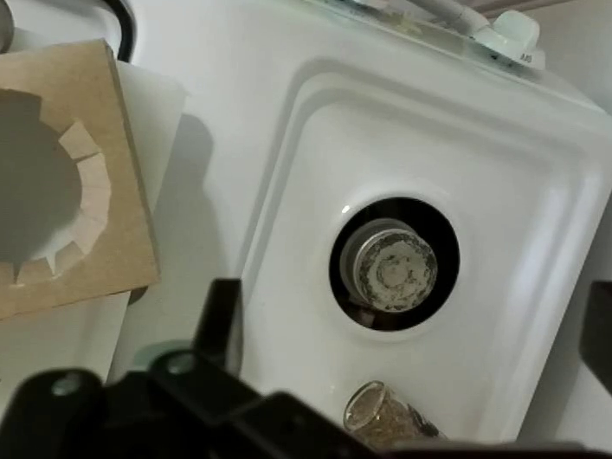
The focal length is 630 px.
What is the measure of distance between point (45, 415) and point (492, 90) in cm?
41.5

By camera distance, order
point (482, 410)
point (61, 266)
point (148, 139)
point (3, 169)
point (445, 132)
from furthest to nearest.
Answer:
point (482, 410) > point (445, 132) > point (148, 139) > point (3, 169) > point (61, 266)

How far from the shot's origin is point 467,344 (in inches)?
19.42

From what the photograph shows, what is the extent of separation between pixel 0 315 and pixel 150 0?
8.19 inches

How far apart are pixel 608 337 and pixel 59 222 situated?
0.30 metres

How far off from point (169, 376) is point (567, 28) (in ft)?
1.99

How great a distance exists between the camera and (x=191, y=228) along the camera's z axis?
1.383 ft

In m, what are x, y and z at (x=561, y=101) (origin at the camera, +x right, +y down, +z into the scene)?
(0.188, -0.094, 0.474)

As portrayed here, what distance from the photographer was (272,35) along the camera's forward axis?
0.41m

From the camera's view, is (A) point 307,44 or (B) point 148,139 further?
(A) point 307,44

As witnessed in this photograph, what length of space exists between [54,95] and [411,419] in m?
0.32

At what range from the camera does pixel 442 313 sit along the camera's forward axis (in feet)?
1.58

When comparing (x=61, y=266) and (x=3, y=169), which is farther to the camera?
(x=3, y=169)

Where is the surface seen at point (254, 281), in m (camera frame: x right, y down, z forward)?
(-0.036, 0.037, 0.442)

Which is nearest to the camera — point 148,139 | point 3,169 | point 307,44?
point 3,169

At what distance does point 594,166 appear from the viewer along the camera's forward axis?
0.48 metres

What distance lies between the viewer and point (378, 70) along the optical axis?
43.3 cm

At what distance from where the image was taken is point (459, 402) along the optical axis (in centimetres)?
50.2

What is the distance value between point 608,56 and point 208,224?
1.244 ft

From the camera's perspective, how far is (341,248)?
0.45m

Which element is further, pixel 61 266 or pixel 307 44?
pixel 307 44

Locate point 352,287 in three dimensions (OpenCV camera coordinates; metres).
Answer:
(0.033, 0.042, 0.458)

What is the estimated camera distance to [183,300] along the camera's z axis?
1.388 feet
